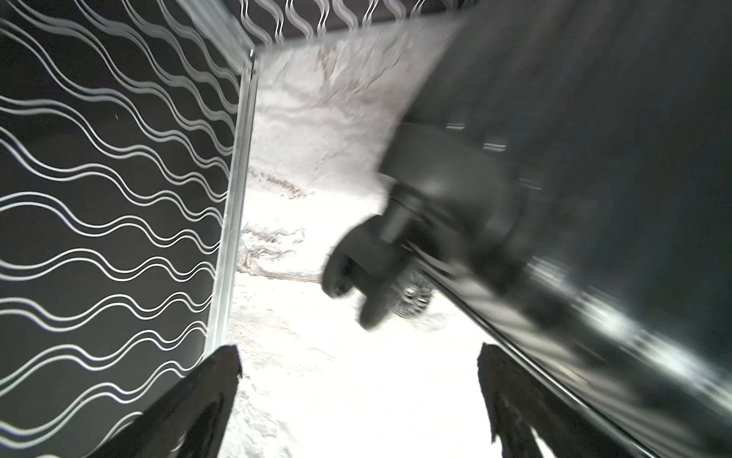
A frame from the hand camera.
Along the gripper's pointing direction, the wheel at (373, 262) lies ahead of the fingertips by 48 millimetres.
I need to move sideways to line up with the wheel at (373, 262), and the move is 6 millimetres right.
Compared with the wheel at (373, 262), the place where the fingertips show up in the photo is lower.
